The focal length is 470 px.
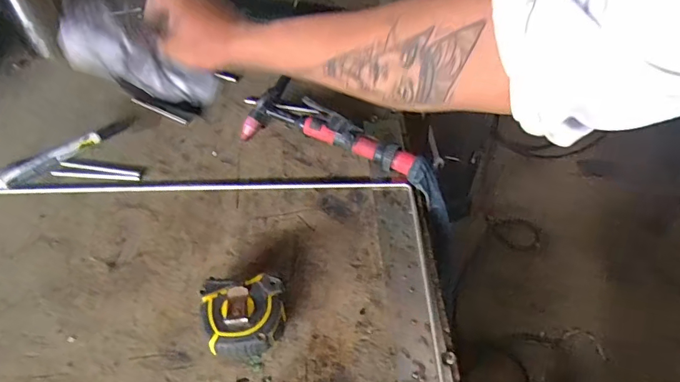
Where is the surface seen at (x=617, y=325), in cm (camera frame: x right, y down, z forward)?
(70.8, 34.4, 120.1)

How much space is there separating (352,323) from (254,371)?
0.310ft

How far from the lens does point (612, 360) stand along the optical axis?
1.150m

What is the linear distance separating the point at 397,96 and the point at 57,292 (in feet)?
1.201

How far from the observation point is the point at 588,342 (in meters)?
1.173

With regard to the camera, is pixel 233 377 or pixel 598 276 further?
pixel 598 276

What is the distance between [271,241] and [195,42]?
204 millimetres

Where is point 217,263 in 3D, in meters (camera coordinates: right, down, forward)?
(-0.121, 0.071, 0.465)

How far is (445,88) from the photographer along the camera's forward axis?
324mm

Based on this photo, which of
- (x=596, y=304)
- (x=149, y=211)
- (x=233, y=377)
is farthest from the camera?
(x=596, y=304)

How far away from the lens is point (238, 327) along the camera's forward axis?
38.5cm

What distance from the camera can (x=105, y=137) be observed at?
0.569 meters

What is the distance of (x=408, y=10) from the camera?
32.5cm

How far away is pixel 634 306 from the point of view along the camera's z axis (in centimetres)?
124.4

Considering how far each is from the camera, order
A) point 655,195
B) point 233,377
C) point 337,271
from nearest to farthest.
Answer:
1. point 233,377
2. point 337,271
3. point 655,195

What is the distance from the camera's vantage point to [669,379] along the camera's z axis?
111.9 centimetres

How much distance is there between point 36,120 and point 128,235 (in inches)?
10.97

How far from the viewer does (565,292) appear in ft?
4.173

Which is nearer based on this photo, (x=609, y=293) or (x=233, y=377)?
(x=233, y=377)

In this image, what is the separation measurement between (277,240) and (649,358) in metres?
1.119

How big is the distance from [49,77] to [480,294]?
105.6cm

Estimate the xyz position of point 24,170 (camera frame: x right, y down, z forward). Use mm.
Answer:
(-354, -23, 527)

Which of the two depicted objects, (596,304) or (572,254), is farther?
(572,254)
